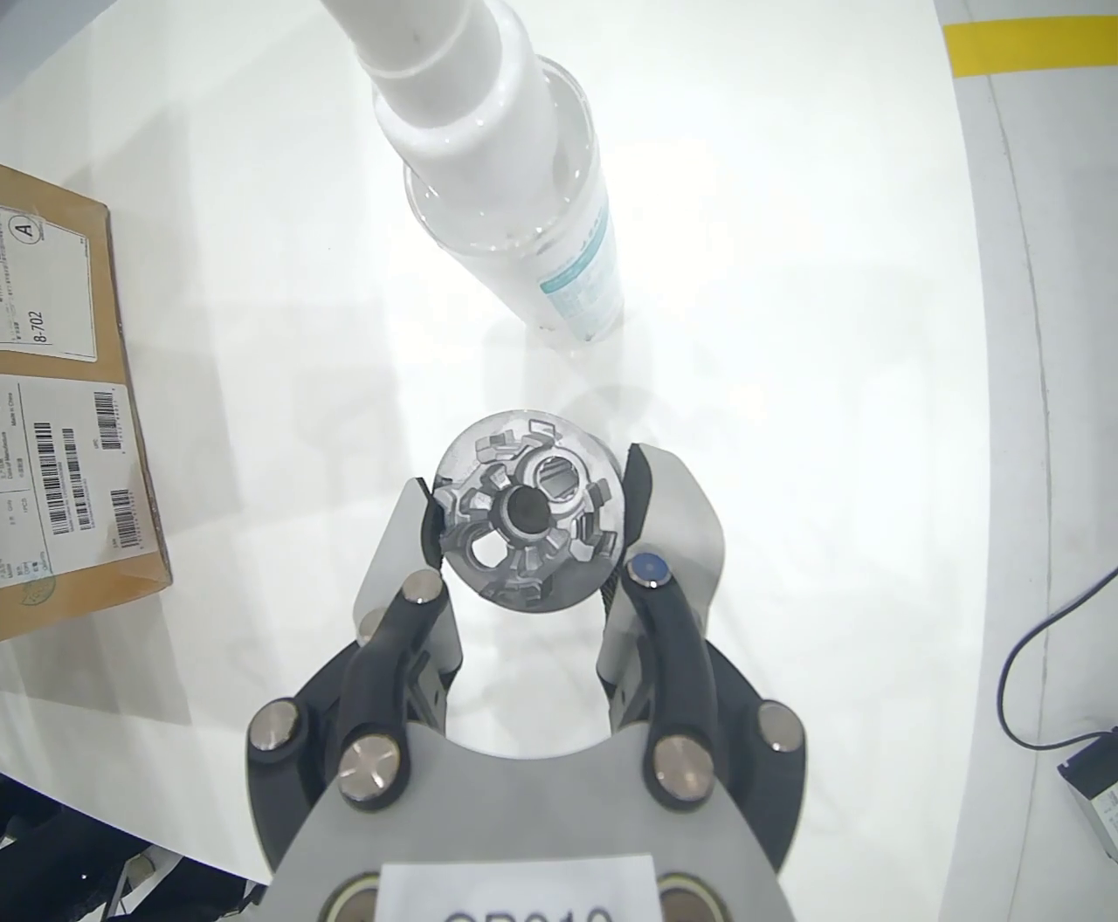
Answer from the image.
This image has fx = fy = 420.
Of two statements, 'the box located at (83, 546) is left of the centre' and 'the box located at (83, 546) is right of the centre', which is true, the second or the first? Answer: the first
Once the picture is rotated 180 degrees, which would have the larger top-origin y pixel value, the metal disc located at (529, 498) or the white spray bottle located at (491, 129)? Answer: the white spray bottle
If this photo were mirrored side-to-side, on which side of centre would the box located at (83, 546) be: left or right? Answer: right
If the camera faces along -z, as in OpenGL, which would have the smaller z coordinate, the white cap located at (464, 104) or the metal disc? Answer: the metal disc
